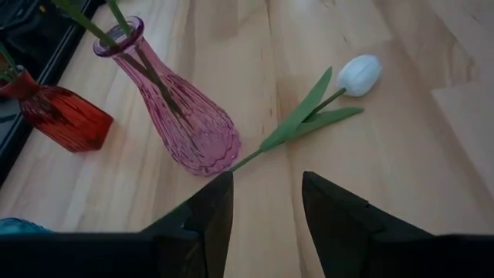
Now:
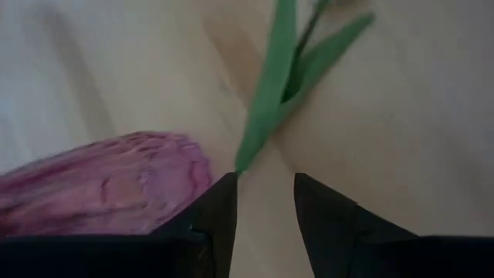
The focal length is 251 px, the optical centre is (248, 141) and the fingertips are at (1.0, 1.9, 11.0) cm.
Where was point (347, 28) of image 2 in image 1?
[347, 109]
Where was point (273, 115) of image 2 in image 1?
[294, 129]
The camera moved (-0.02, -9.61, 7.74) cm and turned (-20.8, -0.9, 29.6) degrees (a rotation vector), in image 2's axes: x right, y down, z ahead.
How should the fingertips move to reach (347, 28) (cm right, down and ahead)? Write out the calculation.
Same point in image 1: (347, 109)
Lens distortion: small
Without the rotation = (347, 109) rotated by (20.8, 0.9, -29.6) degrees = (309, -46)
Shift in y = -46 - 28 = -74 px
Pixels from centre = -46 - 141 = -187 px
Depth = (focal length * move down - pixels from centre * move ahead) / shift = (251 * (-9.61) - (-187) * 7.74) / (-74) = (-2412.11 - (-1447.38)) / (-74) = -964.73 / (-74) = 13.0 cm
Right of the camera = (x - centre x) * depth / focal length = (347 - 248) * 13.0 / 251 = 5.1 cm
Down from the camera = (y - centre y) * depth / focal length = (28 - 141) * 13.0 / 251 = -5.9 cm
From the fingertips = (right, down, depth) - fingertips = (5.1, -5.9, 13.0) - (1.0, 1.9, 11.0) = (4.1, -7.8, 2.0) cm
Between the fingers? no
